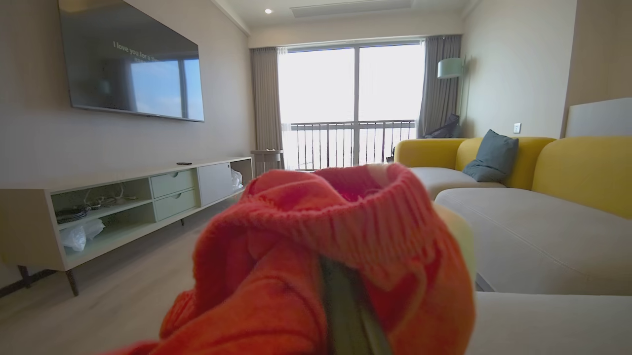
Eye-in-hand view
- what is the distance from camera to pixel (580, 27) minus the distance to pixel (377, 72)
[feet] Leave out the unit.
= -6.5
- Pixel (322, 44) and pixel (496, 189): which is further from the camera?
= pixel (322, 44)
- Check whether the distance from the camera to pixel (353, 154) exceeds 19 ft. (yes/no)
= No
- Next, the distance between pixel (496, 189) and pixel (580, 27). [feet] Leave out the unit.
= 3.9
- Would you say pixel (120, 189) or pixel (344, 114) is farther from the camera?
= pixel (344, 114)
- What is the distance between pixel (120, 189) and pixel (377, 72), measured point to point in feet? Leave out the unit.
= 10.5
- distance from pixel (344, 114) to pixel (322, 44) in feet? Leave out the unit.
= 3.2
